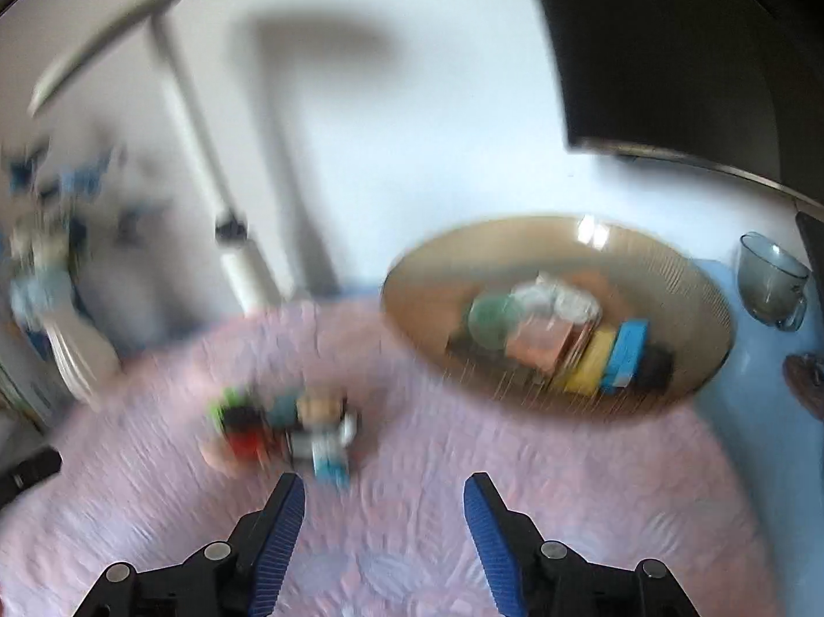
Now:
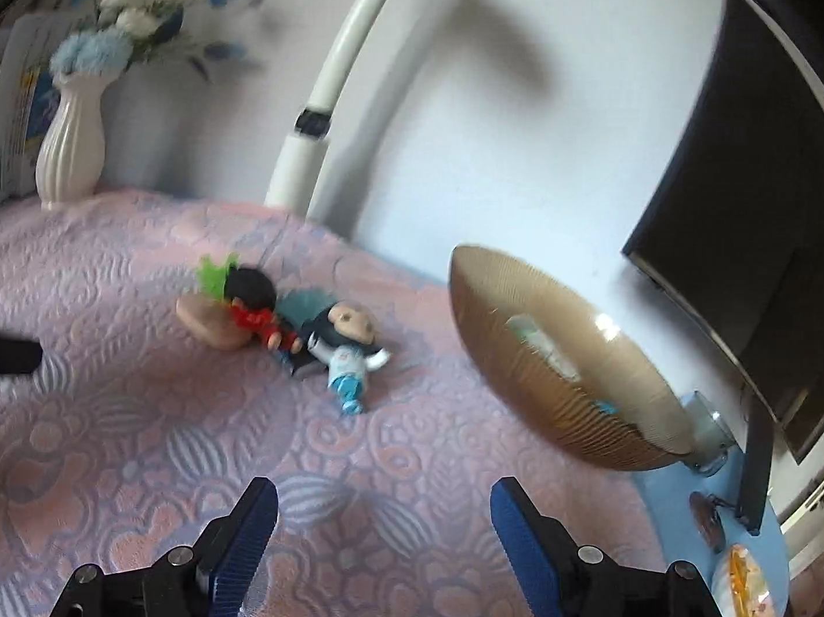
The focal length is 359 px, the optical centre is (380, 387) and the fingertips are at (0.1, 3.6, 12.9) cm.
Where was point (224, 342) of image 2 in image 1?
[242, 471]
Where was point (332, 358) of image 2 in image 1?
[312, 449]
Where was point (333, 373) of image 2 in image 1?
[315, 462]
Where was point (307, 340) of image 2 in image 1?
[288, 443]
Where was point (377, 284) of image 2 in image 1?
[361, 331]
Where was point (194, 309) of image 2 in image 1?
[216, 452]
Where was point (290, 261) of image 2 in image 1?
[277, 360]
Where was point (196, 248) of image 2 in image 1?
[206, 389]
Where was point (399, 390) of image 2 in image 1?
[387, 440]
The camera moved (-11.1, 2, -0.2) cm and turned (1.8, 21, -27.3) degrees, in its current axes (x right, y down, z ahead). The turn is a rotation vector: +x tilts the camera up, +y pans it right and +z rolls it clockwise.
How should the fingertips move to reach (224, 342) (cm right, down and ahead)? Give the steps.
Same point in image 1: (242, 471)
Lens distortion: small
With the camera's turn undone = (242, 471) rotated by (-1.8, -21, 27.3) degrees = (23, 377)
Disparity in x = 23 − 224 = -201 px
Pixels from centre = 23 − 380 = -357 px
Depth = (focal length × move right − pixels from centre × move ahead) ÷ disparity = (359 × (-11.1) − (-357) × (-0.2)) ÷ (-201) = (-3984.9 − 71.4) ÷ (-201) = -4056.3 ÷ (-201) = 20.2 cm
Right of the camera ≈ -9.4 cm
Down from the camera ≈ -2.7 cm
From the fingertips = (right, down, depth) − fingertips = (-9.4, -2.7, 20.2) − (0.1, 3.6, 12.9) = (-9.5, -6.3, 7.3) cm
Between the fingers? no
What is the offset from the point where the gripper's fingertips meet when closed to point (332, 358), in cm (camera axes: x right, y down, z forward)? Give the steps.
Same point in image 1: (312, 449)
Lens distortion: small
With the camera's turn undone = (312, 449) rotated by (-1.8, -21, 27.3) degrees = (133, 392)
Disparity in x = 133 − 332 = -199 px
Pixels from centre = 133 − 380 = -247 px
Depth = (focal length × move right − pixels from centre × move ahead) ÷ disparity = (359 × (-11.1) − (-247) × (-0.2)) ÷ (-199) = (-3984.9 − 49.4) ÷ (-199) = -4034.3 ÷ (-199) = 20.3 cm
Right of the camera = (x − centre x) × depth ÷ focal length = (332 − 380) × 20.3 ÷ 359 = -2.7 cm
Down from the camera = (y − centre y) × depth ÷ focal length = (358 − 387) × 20.3 ÷ 359 = -1.6 cm
From the fingertips = (right, down, depth) − fingertips = (-2.7, -1.6, 20.3) − (0.1, 3.6, 12.9) = (-2.8, -5.2, 7.4) cm
Between the fingers? no
